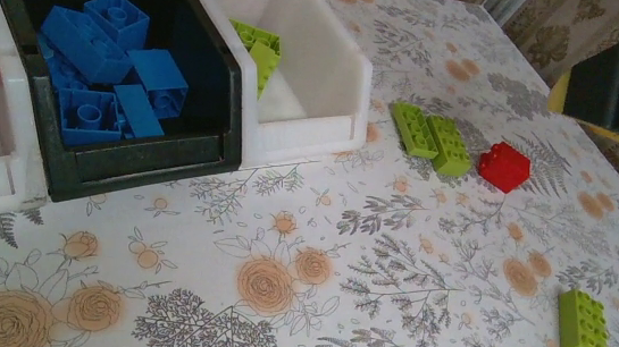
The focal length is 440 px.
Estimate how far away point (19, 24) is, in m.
0.225
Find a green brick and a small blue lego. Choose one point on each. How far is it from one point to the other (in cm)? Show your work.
Green brick: at (583, 326), depth: about 38.0 cm
Small blue lego: at (114, 11), depth: about 31.2 cm
Gap in the image plane: about 44.9 cm
Depth gap = 38.0 - 31.2 = 6.8 cm
Total distance = sqrt(gap in the image plane^2 + depth gap^2) = sqrt(44.9^2 + 6.8^2) = 45.4 cm
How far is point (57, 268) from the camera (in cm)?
24.7
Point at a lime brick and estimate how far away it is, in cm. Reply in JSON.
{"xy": [451, 161], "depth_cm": 43.2}
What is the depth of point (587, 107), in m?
0.315
